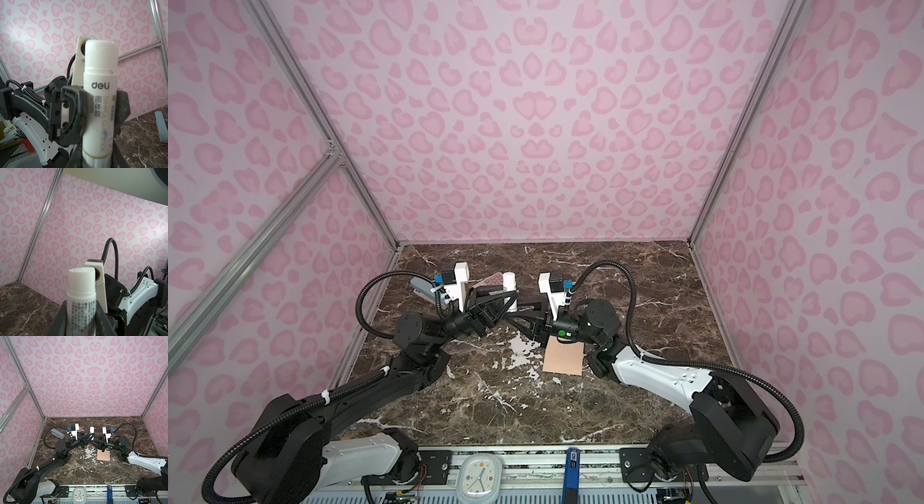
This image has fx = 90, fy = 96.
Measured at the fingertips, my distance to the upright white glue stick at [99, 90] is 0.060 m.
